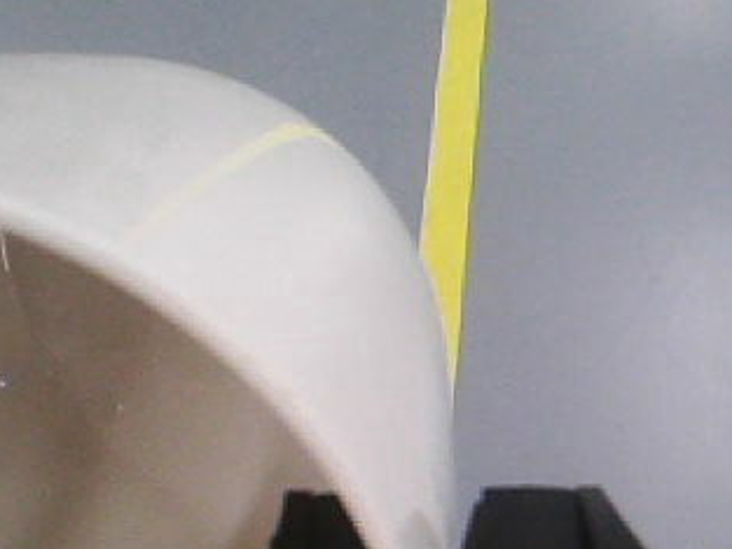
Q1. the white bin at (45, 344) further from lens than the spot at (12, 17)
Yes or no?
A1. no

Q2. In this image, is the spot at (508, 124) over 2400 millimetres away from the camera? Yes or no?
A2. no

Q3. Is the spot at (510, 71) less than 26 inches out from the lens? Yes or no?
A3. no

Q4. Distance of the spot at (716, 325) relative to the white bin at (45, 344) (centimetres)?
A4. 114 centimetres

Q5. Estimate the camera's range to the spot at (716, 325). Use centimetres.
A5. 125 centimetres

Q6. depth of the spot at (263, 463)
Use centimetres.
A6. 19 centimetres

